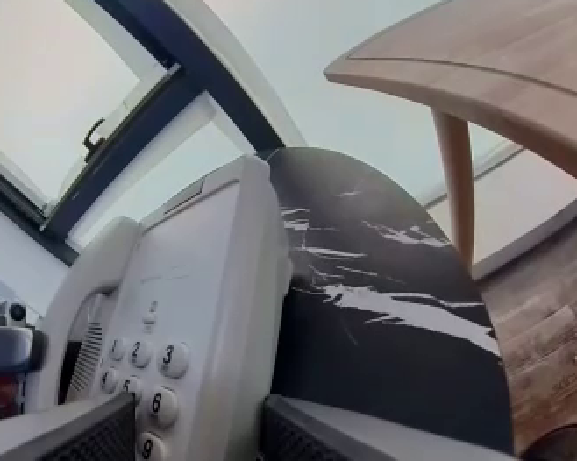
What distance is the keypad @ (148, 418) from the camera at? No need to be exact. -> about 0.07 m
Depth reading at point (113, 214)? No need to be exact. -> about 0.86 m
Is the camera closer to point (344, 167) than to the telephone @ (190, 305)? (yes/no) -> no
